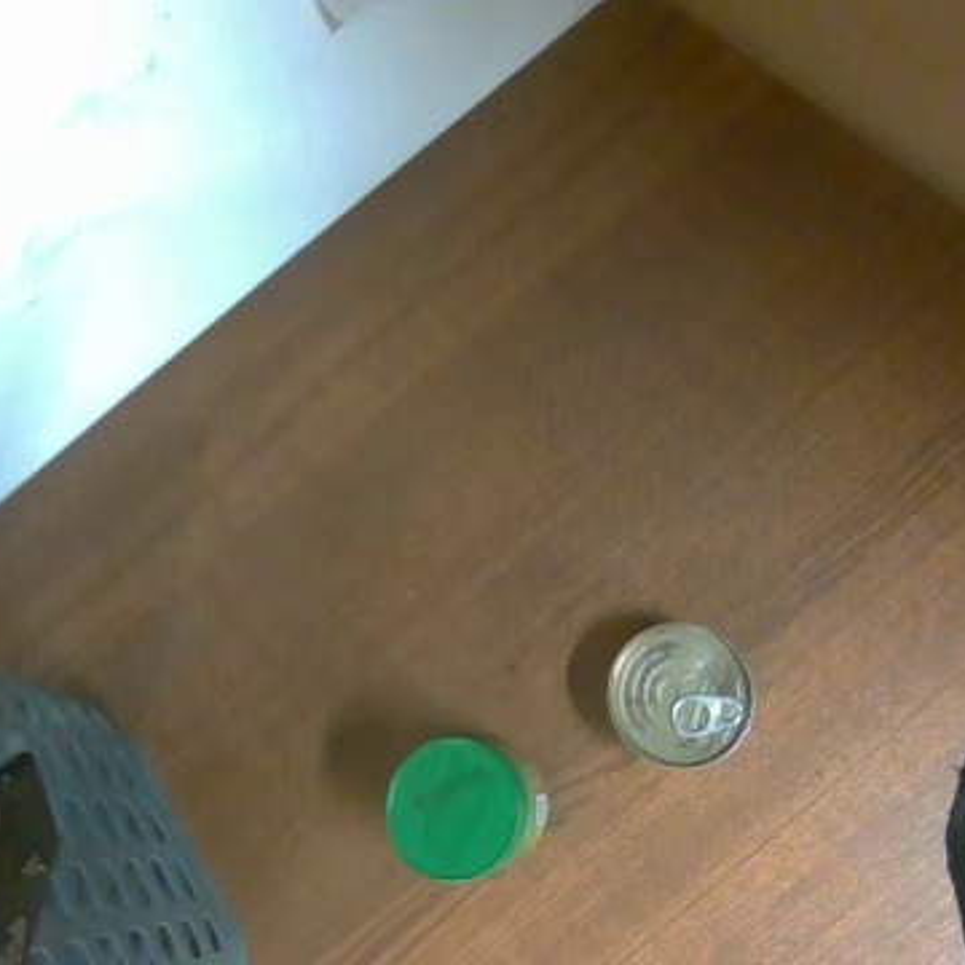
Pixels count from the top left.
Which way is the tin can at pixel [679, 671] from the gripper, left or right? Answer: Confirmed: right.
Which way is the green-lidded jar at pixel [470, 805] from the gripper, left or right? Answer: Confirmed: left.
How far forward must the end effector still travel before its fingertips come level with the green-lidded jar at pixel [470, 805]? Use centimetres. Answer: I'd say 23.9 cm.
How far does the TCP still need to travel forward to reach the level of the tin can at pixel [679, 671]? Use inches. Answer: 12.0 in ahead.
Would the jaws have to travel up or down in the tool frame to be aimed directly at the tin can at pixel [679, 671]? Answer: The gripper should go down.
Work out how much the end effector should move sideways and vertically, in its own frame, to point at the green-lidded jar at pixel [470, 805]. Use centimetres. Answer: It's 1.9 cm left and 24.1 cm down.
